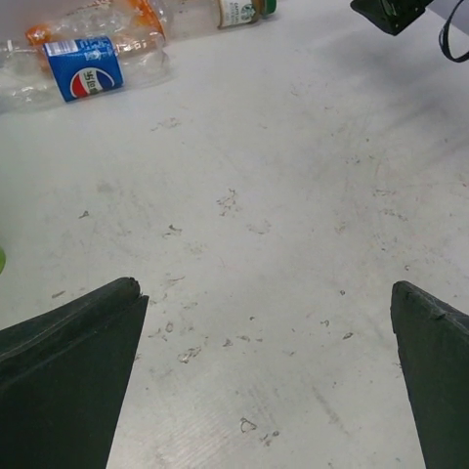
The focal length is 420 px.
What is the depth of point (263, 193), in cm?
48.1
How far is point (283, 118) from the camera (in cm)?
54.8
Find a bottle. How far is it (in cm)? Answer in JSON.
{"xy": [69, 68], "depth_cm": 49.7}
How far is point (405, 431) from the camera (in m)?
0.359
